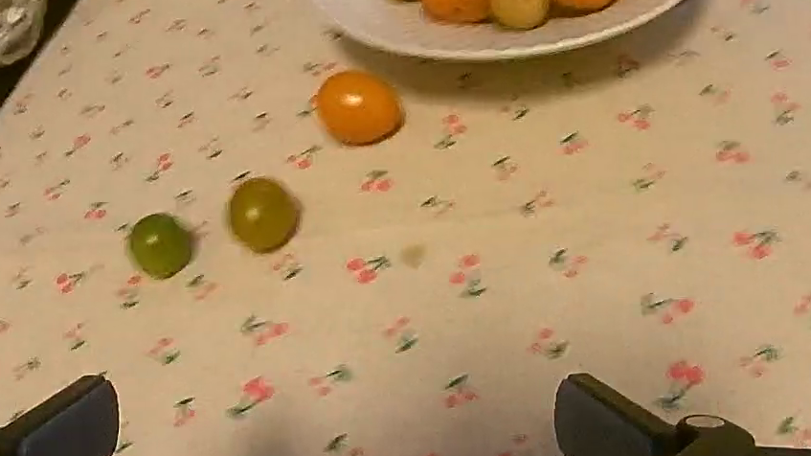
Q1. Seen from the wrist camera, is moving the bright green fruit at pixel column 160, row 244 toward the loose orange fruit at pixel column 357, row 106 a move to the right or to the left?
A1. right

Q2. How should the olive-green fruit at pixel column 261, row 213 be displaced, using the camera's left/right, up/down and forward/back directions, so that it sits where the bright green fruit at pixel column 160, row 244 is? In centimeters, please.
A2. 4.5 to the left, 1.3 down, 1.1 forward

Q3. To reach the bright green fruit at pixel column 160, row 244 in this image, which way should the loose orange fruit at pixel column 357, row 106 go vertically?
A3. down

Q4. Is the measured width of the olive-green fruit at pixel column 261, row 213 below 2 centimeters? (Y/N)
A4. N

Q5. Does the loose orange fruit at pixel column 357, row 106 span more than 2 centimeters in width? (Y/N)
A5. Y

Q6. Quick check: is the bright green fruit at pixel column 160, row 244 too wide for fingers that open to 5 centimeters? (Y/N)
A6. N

